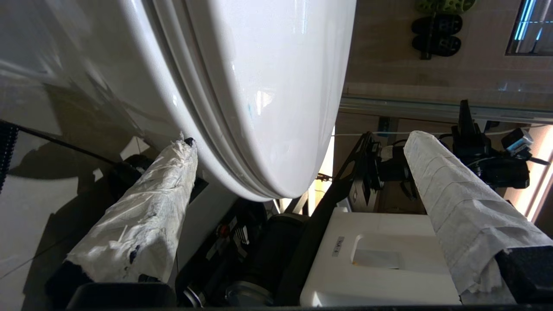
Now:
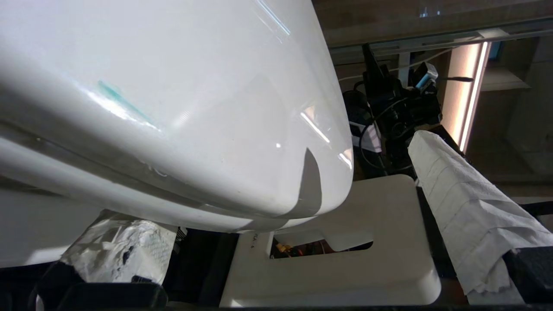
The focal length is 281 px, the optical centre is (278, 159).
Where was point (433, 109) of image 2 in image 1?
[522, 174]
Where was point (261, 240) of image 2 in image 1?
[345, 248]
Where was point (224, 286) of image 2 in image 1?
[307, 278]
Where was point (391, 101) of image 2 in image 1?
[477, 157]
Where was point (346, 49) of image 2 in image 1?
[421, 105]
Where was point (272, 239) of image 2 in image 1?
[355, 250]
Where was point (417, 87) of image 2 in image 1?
[508, 149]
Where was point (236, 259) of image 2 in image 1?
[319, 257]
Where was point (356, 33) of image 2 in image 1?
[434, 92]
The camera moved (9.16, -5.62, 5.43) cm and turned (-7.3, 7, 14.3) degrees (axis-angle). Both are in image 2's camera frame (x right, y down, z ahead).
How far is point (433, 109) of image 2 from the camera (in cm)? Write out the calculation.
In image 1: (522, 174)
Lens distortion: small
Without the rotation = (522, 174) rotated by (7.3, -7, -14.3) degrees = (463, 87)
Disparity in x = 463 - 433 = 30 px
Pixels from centre = 463 - 278 = 185 px
Depth = (focal length * move right - pixels from centre * move ahead) / disparity = (281 * 9.16 - 185 * 5.43) / 30 = (2573.96 - 1004.55) / 30 = 1569.41 / 30 = 52.3 cm
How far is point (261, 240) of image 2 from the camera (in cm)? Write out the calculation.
In image 1: (345, 248)
Lens distortion: small
Without the rotation = (345, 248) rotated by (7.3, -7, -14.3) degrees = (323, 195)
Disparity in x = 323 - 261 = 62 px
Pixels from centre = 323 - 278 = 45 px
Depth = (focal length * move right - pixels from centre * move ahead) / disparity = (281 * 9.16 - 45 * 5.43) / 62 = (2573.96 - 244.35) / 62 = 2329.61 / 62 = 37.6 cm
